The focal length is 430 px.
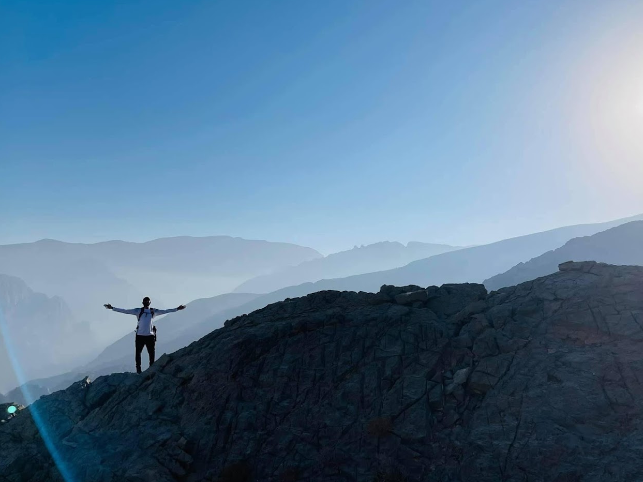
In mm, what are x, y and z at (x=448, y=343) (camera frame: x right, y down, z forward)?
(5987, 4883, 19637)

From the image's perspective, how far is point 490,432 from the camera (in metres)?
15.2

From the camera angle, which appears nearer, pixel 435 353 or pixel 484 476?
pixel 484 476

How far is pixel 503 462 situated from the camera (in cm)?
1404

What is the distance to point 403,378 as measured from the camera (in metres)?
18.3

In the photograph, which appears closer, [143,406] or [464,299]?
[143,406]

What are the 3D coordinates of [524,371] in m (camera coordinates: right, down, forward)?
(8.54, 5.53, 17.33)

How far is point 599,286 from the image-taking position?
20415mm

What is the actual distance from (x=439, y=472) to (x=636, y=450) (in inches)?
251

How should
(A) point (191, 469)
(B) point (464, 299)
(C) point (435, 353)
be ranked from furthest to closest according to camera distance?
(B) point (464, 299)
(C) point (435, 353)
(A) point (191, 469)

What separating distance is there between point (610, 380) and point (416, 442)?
7989mm

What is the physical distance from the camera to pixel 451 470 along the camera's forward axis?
14.4 meters

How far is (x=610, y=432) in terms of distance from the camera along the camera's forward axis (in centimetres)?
1413

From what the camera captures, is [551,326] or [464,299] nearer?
[551,326]

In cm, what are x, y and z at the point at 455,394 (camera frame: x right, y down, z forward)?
(554, 634, 1707)

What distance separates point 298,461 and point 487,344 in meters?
9.63

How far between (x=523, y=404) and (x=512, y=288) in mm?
8917

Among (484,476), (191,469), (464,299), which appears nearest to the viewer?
(484,476)

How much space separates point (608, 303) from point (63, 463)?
81.9 ft

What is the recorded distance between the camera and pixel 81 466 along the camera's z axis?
57.5 feet

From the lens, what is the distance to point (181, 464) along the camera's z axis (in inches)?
647

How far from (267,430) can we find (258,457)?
3.79ft

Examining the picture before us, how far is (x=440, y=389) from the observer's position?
57.4 ft
